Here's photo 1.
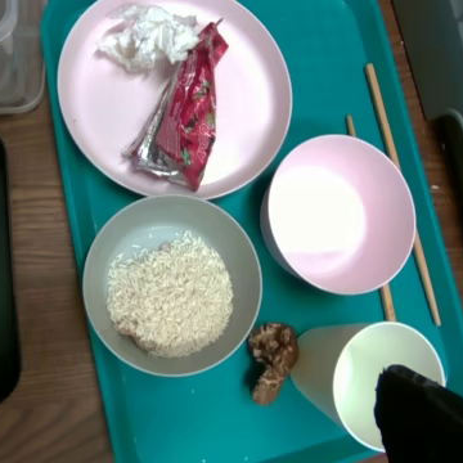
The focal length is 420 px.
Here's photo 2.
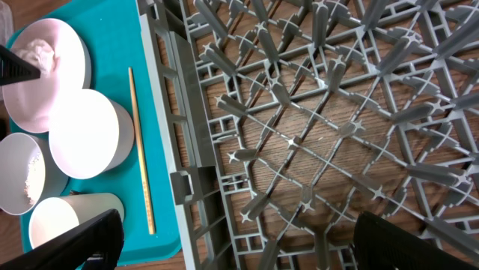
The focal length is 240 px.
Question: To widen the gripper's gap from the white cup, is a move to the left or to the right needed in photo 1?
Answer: left

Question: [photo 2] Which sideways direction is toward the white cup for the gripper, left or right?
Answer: left

